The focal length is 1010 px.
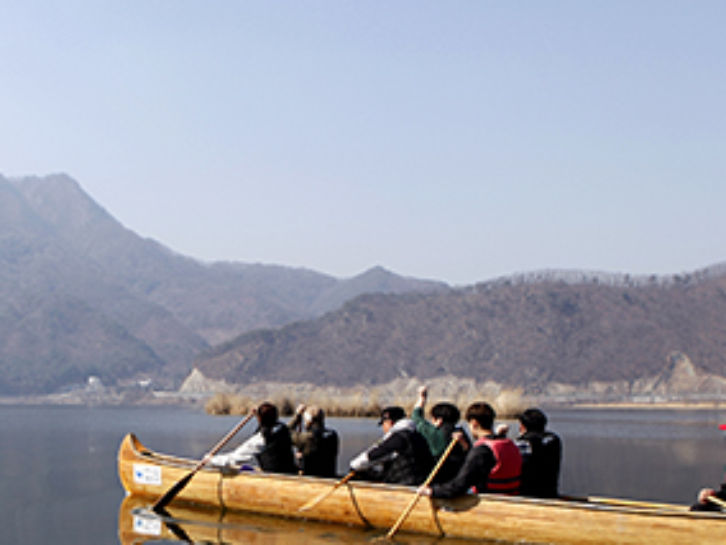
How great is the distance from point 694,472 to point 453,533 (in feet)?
58.9

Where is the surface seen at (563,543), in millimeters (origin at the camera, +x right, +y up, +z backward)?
(2485, -3456, -13280)

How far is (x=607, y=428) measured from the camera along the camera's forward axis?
64594 millimetres

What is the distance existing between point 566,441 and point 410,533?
34488mm

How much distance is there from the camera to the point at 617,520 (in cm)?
1300

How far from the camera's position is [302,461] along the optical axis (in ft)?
55.8

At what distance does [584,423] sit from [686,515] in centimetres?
6386

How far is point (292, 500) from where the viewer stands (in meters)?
15.8

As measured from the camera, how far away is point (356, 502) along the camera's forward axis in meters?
14.9

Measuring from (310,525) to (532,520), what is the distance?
3746 mm

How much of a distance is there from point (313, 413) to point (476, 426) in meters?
3.85

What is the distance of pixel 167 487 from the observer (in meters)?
18.1

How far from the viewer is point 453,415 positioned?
52.5 ft

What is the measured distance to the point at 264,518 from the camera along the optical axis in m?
16.4

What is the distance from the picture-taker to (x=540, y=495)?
1445cm

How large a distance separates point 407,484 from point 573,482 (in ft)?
37.8

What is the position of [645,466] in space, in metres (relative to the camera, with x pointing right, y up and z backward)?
(8.24, -5.86, -31.78)

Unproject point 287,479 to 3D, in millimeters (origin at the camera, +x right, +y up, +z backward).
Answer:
(-1209, -3310, -15958)

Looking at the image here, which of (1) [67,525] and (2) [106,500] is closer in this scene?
(1) [67,525]
